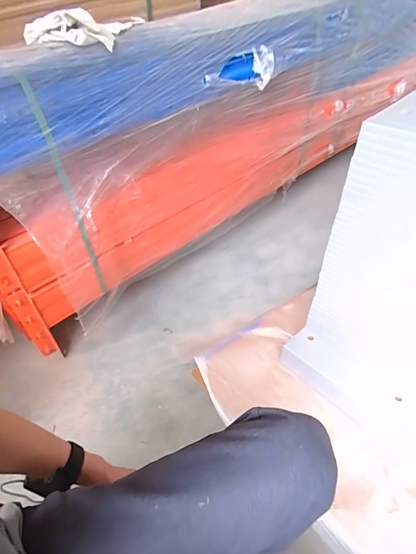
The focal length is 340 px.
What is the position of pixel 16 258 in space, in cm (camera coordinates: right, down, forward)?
(-44.3, -3.8, 76.0)

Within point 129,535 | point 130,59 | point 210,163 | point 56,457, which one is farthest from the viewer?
point 210,163

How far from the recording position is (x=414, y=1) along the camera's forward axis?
4.403 ft

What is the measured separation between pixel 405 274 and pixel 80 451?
60.0 centimetres

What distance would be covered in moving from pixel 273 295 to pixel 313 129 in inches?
25.70

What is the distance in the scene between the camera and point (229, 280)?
127.4 centimetres

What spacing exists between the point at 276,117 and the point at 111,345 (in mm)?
911

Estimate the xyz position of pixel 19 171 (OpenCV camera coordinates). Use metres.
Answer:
(-0.383, -0.207, 0.682)

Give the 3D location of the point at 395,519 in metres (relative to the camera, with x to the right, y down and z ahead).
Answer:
(0.333, 0.435, 0.585)

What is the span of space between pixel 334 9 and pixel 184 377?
1172 millimetres

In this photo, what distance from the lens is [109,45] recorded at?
2.342 feet

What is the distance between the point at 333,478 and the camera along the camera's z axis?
34.5 cm

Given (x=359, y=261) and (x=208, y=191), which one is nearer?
(x=359, y=261)

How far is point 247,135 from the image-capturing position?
1114 mm

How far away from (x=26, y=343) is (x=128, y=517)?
87.4 cm

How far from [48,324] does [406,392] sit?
2.881 ft

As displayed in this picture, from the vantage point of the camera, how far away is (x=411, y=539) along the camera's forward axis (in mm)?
558

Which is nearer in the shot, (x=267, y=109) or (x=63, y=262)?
(x=63, y=262)

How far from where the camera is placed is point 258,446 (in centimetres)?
34.7

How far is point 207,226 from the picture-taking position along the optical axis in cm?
116.6

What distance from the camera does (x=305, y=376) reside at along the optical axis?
779 mm

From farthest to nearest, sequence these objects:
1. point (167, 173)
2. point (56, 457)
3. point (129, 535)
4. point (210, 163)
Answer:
point (210, 163) → point (167, 173) → point (56, 457) → point (129, 535)

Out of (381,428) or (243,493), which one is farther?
(381,428)
